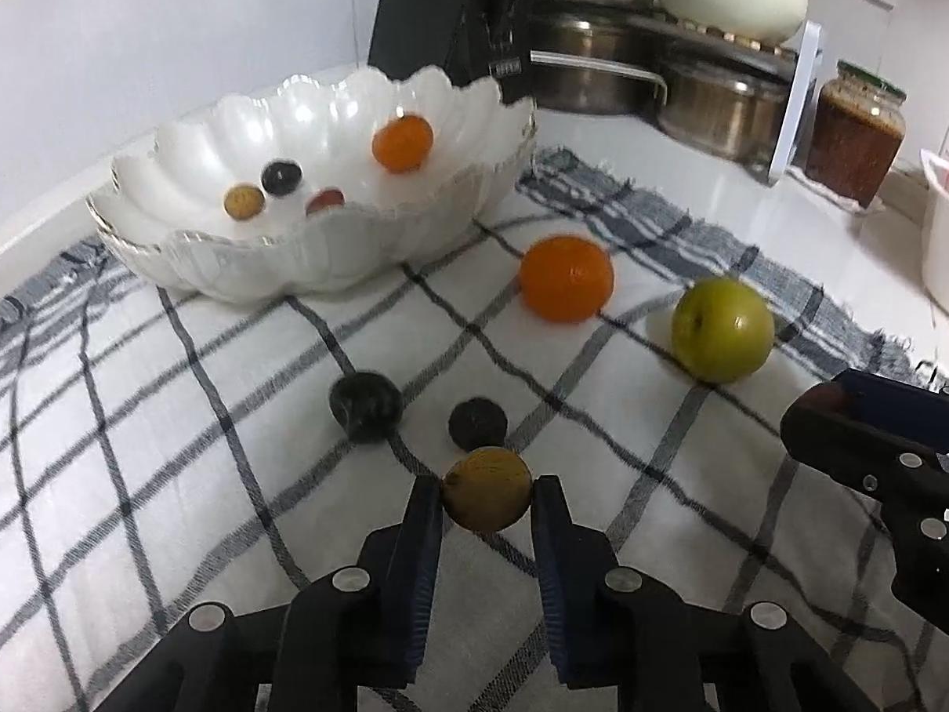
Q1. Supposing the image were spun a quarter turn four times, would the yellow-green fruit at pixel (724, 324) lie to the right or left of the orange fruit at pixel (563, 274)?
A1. Right

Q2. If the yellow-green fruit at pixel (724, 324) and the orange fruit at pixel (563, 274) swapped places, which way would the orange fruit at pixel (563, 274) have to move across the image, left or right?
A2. Right

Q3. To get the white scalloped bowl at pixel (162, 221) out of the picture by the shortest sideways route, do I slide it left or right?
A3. Left

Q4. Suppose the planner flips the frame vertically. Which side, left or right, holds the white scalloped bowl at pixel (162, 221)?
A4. Left

